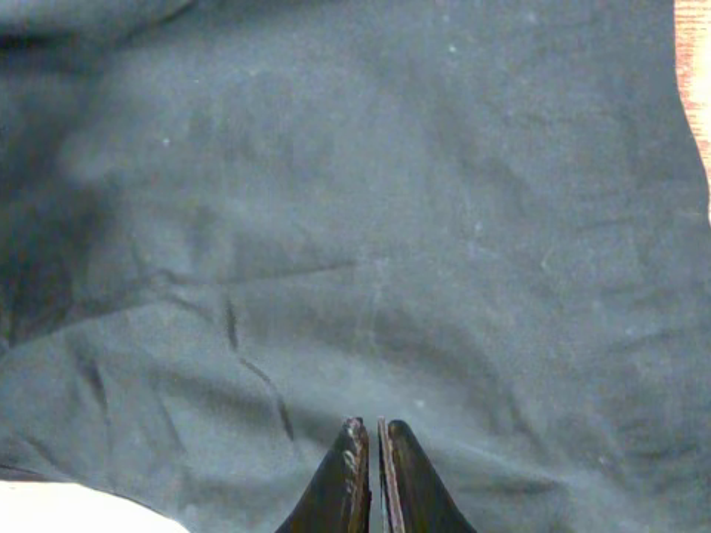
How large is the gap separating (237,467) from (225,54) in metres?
0.19

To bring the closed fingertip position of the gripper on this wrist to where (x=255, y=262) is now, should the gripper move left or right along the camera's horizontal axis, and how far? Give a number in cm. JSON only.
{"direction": "left", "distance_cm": 5.1}

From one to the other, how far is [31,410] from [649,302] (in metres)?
0.28

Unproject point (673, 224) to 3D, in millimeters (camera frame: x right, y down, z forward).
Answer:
(128, -17, 185)

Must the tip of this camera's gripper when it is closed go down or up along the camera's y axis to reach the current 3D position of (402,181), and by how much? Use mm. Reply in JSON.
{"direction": "up", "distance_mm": 72}

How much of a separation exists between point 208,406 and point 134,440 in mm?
38

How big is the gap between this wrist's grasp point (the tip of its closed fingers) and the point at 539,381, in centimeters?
12.6

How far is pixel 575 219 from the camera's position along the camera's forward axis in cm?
19.4

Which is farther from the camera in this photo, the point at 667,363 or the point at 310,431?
the point at 310,431

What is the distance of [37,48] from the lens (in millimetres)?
235

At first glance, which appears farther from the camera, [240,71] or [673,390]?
[240,71]

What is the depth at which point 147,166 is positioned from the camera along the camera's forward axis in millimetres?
231

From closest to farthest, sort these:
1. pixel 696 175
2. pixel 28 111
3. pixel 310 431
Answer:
pixel 696 175
pixel 310 431
pixel 28 111

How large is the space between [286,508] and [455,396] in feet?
0.29

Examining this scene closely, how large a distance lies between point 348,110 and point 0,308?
0.632 ft

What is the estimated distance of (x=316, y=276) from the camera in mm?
221

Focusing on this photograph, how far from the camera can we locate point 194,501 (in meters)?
0.22

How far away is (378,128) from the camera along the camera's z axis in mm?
215

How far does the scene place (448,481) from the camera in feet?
0.68

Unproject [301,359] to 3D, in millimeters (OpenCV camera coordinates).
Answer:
(-24, 42, 221)

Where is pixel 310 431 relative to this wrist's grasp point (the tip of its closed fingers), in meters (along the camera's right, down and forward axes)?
(-0.026, 0.040, 0.123)

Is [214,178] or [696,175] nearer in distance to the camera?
[696,175]

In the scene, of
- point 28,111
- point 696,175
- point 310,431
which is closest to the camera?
point 696,175

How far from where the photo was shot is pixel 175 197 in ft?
0.75

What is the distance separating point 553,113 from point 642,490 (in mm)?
160

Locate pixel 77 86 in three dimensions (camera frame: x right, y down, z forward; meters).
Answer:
(-0.132, -0.086, 0.236)

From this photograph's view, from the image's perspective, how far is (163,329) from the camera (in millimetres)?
228
